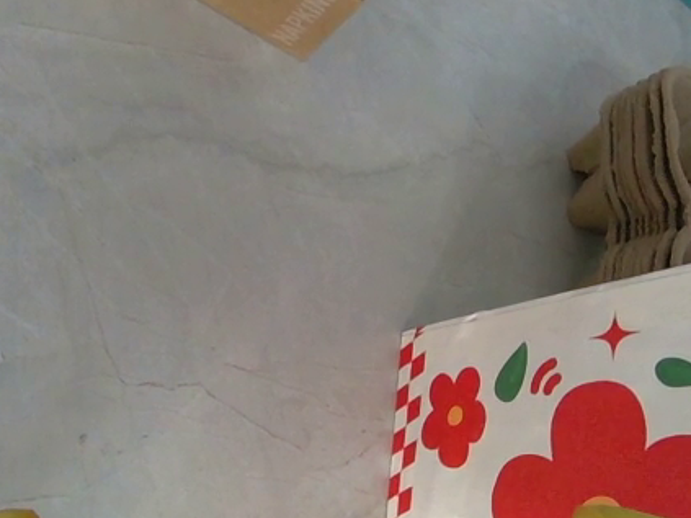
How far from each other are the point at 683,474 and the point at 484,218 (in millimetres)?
235

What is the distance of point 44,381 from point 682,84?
40.5 centimetres

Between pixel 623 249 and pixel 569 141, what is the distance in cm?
11.9

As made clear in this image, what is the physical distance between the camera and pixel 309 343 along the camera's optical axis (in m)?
0.320

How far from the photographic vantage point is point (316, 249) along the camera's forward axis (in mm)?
335

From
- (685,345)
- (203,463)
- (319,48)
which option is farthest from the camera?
(319,48)

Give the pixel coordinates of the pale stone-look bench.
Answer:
[113, 281]

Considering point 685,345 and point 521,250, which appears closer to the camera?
point 685,345

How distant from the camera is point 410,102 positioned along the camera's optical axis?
40.2 centimetres

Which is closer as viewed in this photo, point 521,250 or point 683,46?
point 521,250

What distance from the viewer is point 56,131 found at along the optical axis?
0.271 metres

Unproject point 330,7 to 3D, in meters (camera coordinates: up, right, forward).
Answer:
(0.122, -0.008, 0.319)

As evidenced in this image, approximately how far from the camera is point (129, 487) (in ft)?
0.831

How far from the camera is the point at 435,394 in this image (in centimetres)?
31.6

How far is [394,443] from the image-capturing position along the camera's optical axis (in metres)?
0.332

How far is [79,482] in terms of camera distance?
24.3cm

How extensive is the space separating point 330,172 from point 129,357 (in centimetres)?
14.9

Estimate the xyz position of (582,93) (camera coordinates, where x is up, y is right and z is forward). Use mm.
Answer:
(126, 180, 512)
